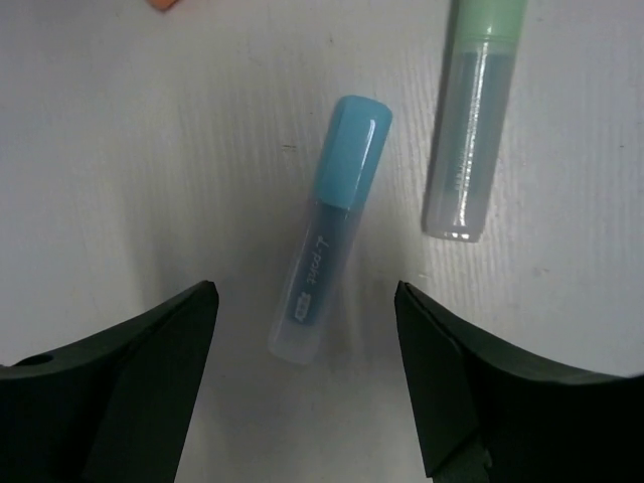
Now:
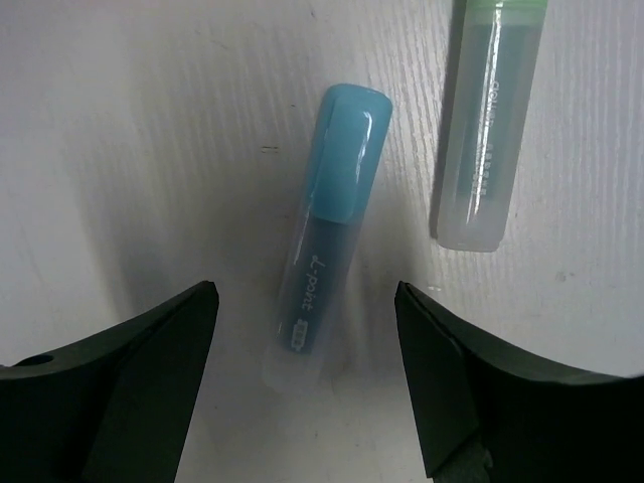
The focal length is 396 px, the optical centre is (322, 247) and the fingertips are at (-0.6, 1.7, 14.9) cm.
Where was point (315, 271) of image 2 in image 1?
[320, 250]
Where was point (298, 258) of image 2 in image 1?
[306, 239]
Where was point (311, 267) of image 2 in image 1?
[316, 246]
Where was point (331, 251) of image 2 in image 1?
[335, 233]
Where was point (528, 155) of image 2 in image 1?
[507, 163]
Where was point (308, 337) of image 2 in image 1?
[310, 309]
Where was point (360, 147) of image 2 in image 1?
[364, 146]
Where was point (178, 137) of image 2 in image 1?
[214, 135]
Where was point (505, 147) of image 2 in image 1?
[485, 152]
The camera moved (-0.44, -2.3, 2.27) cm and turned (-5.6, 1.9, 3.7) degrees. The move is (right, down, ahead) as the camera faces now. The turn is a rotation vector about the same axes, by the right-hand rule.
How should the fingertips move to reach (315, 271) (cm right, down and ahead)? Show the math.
Same point in image 1: (320, 250)
Lens distortion: small
Without the rotation = (320, 250) rotated by (5.6, -1.9, -3.7) degrees = (306, 212)
Disparity in y = 212 - 271 = -59 px
Pixels from centre = 212 - 247 = -35 px
Depth = (focal length · move down - pixels from centre · move ahead) / disparity = (396 · (-2.3) - (-35) · 2.27) / (-59) = (-910.8 - (-79.45)) / (-59) = -831.35 / (-59) = 14.1 cm
Right of the camera = (x - centre x) · depth / focal length = (315 - 322) · 14.1 / 396 = -0.2 cm
Down from the camera = (y - centre y) · depth / focal length = (271 - 247) · 14.1 / 396 = 0.9 cm
Offset = (right, down, depth) - fingertips = (-0.2, 0.9, 14.1) - (-0.6, 1.7, 14.9) = (0.4, -0.8, -0.8) cm
Would the fingertips close on that exact spot? maybe
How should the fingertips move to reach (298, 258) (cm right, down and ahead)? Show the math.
Same point in image 1: (306, 239)
Lens distortion: small
Without the rotation = (306, 239) rotated by (5.6, -1.9, -3.7) degrees = (291, 202)
Disparity in y = 202 - 258 = -56 px
Pixels from centre = 202 - 247 = -45 px
Depth = (focal length · move down - pixels from centre · move ahead) / disparity = (396 · (-2.3) - (-45) · 2.27) / (-56) = (-910.8 - (-102.15)) / (-56) = -808.65 / (-56) = 14.4 cm
Right of the camera = (x - centre x) · depth / focal length = (298 - 322) · 14.4 / 396 = -0.9 cm
Down from the camera = (y - centre y) · depth / focal length = (258 - 247) · 14.4 / 396 = 0.4 cm
Offset = (right, down, depth) - fingertips = (-0.9, 0.4, 14.4) - (-0.6, 1.7, 14.9) = (-0.3, -1.3, -0.5) cm
Would the fingertips close on that exact spot? maybe
